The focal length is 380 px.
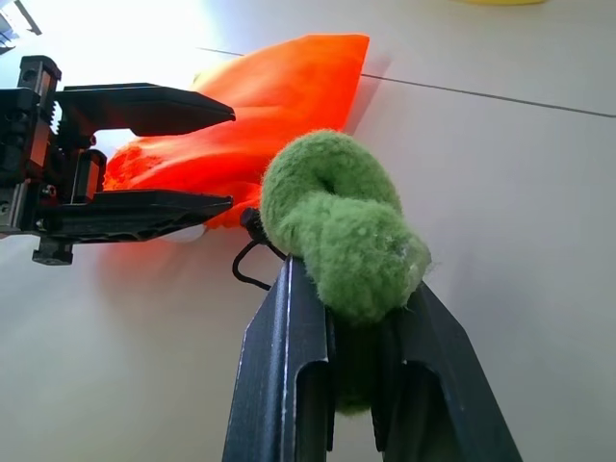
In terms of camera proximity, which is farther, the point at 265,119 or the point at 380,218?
the point at 265,119

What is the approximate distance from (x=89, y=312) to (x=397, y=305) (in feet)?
0.642

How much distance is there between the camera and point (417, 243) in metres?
0.066

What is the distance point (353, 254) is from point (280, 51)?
0.251 m

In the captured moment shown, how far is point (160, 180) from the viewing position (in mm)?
201

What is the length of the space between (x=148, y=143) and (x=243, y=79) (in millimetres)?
83

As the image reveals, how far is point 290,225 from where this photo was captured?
7.9cm

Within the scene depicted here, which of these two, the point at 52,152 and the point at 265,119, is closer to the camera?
the point at 52,152

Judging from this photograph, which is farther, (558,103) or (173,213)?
(558,103)

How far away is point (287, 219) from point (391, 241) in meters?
0.024

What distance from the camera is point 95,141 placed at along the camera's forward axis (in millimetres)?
193

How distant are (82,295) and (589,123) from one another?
29.7cm

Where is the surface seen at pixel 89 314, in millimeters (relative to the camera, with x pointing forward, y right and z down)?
(204, -116, 45)

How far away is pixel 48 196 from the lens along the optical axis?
6.16 inches

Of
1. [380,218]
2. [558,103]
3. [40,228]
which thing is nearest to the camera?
[380,218]

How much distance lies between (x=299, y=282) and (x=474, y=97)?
227 millimetres

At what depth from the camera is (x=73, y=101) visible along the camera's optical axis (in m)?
0.173

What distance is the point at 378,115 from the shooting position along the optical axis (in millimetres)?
256

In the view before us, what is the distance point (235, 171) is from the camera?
207 mm

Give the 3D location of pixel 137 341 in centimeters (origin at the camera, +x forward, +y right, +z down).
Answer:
(18.4, -8.1, 5.4)

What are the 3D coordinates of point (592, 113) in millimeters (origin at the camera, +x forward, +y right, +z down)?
(210, 162, -66)

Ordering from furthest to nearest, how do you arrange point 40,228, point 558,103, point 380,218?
point 558,103 → point 40,228 → point 380,218

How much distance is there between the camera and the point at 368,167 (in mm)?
88
